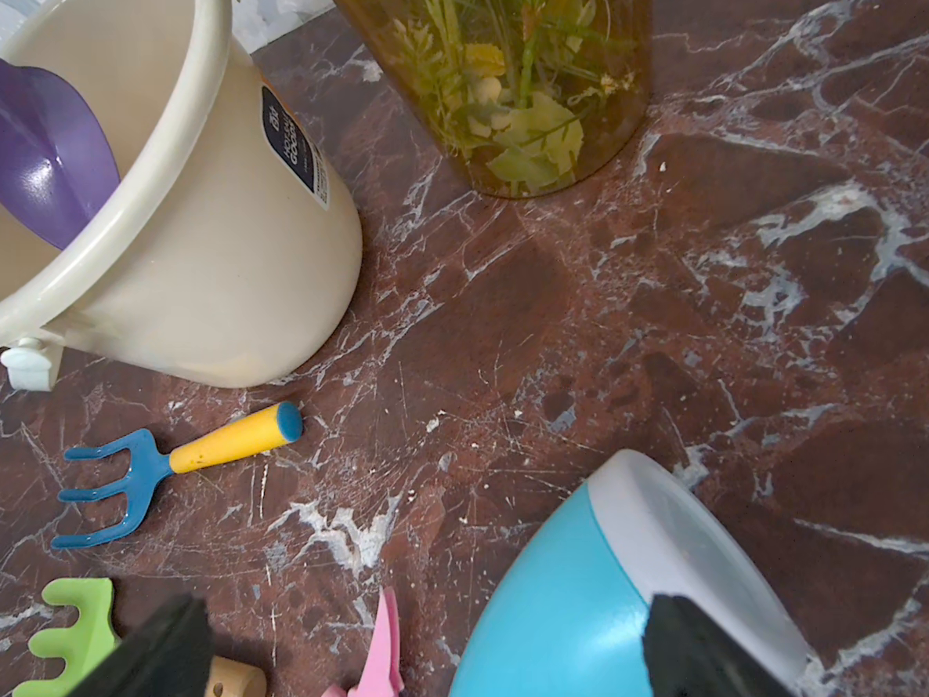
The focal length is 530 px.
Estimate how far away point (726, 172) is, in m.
0.296
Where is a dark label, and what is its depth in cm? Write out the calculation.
Pixel: (303, 158)
Opposite edges: (262, 107), (328, 193)
Apparent span = √((328 - 262)² + (193 - 107)²) = 108 px
Physical span ≈ 6.3 cm
Distance from the camera = focal length × physical span / apparent span = 530 × 6.3 / 108 = 30.9 cm
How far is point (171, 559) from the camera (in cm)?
36.5
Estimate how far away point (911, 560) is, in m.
0.210
